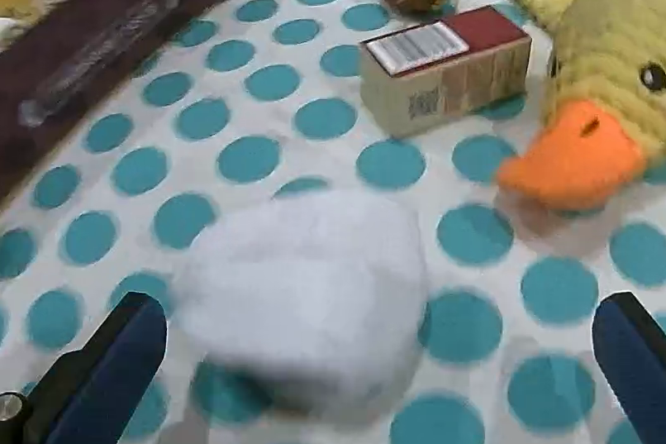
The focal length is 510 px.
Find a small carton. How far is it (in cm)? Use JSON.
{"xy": [428, 75], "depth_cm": 17.5}
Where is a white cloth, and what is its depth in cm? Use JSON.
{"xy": [304, 291], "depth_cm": 10.2}
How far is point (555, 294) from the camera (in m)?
0.143
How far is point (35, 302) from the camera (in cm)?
14.4
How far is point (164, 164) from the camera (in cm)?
18.6
